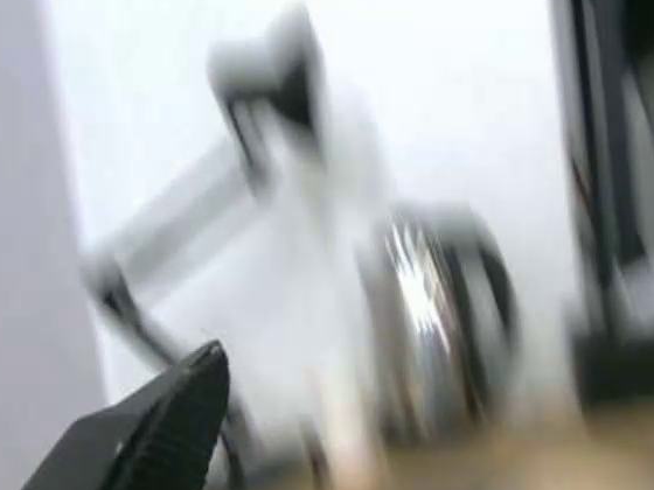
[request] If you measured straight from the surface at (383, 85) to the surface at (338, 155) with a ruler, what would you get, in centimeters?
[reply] I'd say 11.2 cm.
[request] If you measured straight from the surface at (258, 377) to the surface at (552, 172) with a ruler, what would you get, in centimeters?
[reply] I'd say 54.5 cm.
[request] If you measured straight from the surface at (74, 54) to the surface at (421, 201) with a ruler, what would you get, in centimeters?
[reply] I'd say 69.7 cm.
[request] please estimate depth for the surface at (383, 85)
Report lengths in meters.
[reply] About 0.922 m from the camera.
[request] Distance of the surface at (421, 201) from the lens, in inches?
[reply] Close to 34.8 in.
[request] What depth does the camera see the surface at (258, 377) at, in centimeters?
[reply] Around 99.5 cm.
